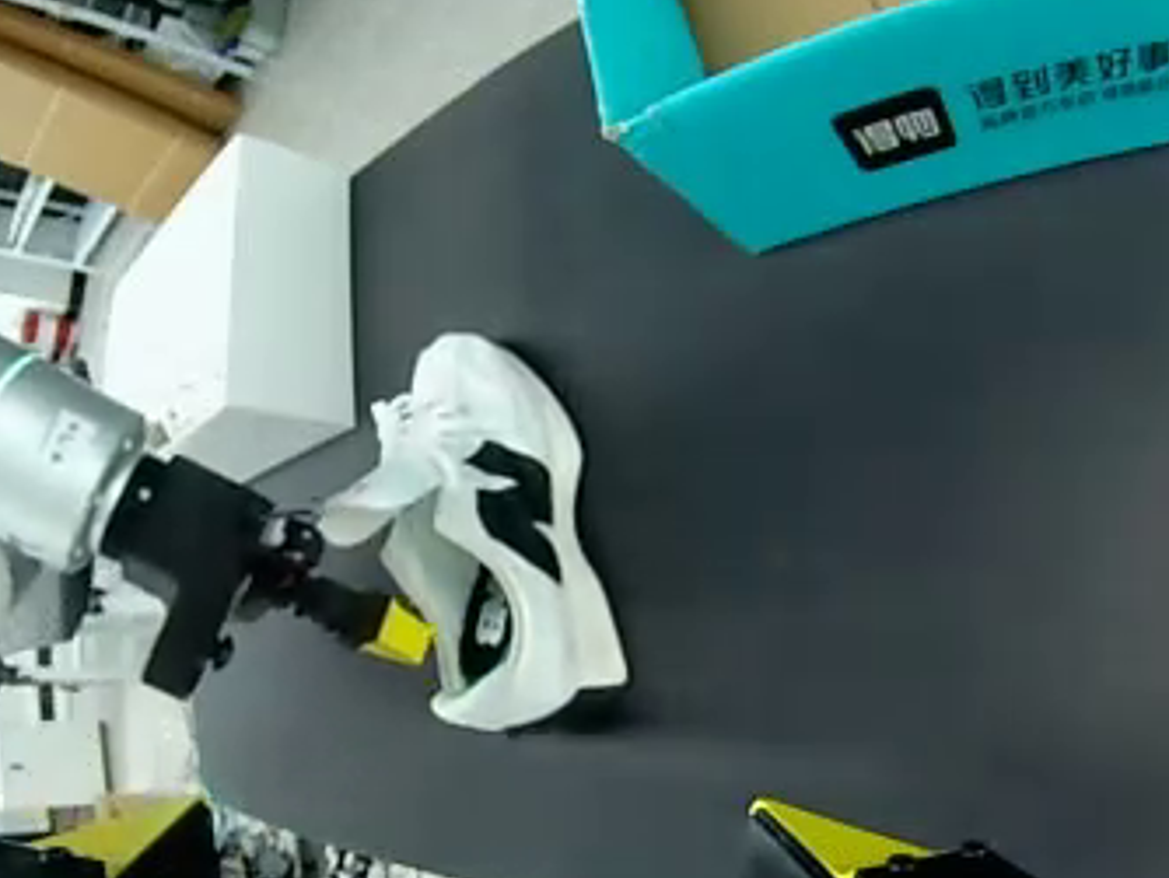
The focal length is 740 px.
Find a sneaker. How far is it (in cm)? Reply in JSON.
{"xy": [530, 568], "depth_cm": 44.1}
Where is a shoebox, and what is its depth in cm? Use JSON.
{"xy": [974, 92], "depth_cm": 23.5}
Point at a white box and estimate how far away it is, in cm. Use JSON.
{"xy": [222, 306], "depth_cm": 60.4}
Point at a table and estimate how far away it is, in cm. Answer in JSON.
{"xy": [1041, 498], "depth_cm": 29.5}
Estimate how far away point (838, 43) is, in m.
0.226
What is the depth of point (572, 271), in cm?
51.7
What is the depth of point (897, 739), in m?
0.342
